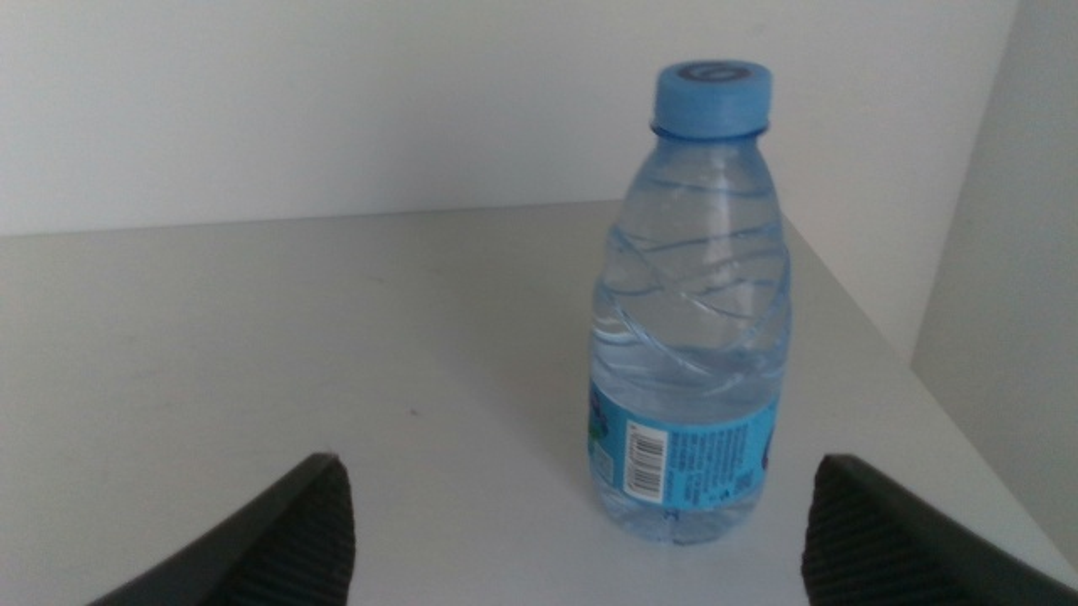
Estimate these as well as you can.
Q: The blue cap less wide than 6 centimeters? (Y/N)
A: Y
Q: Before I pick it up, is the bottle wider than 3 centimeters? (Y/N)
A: Y
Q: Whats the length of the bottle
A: 16.2 centimeters
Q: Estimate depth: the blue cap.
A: 20.8 centimeters
